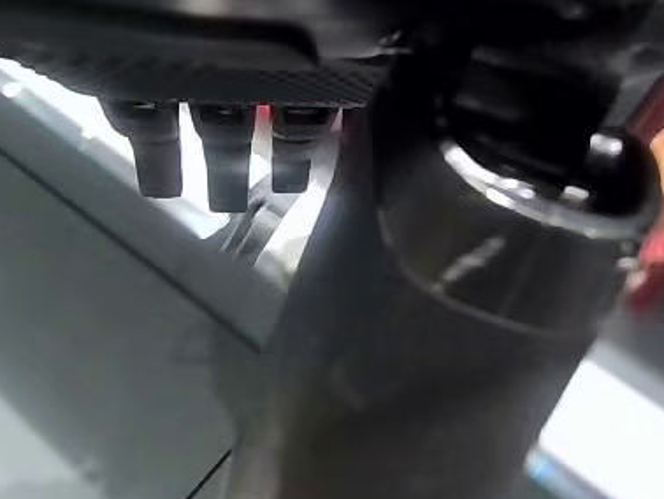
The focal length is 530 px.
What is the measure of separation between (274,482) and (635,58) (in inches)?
3.16

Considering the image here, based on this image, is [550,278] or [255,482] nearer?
[550,278]

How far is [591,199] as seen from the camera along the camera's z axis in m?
0.063

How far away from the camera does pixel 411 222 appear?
64 millimetres

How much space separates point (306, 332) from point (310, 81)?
0.037 metres

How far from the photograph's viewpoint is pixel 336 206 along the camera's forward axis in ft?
0.250

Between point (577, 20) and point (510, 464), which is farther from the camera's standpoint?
point (510, 464)

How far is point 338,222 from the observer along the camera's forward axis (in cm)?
7.5

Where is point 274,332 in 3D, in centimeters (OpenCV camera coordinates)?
(-1.0, 1.4, 9.3)

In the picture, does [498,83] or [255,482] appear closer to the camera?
[498,83]

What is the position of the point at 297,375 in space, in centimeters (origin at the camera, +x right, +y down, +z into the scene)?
(-0.5, 1.9, 8.4)

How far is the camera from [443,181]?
2.37 inches

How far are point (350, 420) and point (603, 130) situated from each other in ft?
0.173

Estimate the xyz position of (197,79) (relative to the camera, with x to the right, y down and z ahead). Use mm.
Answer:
(-19, -24, 72)

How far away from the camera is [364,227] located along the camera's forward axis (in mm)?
70

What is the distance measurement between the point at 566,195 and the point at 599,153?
0.036 feet

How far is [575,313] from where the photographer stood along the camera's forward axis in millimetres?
66

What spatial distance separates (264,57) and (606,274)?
0.155ft

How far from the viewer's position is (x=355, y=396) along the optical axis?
0.079 metres

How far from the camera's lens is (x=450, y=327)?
0.226ft
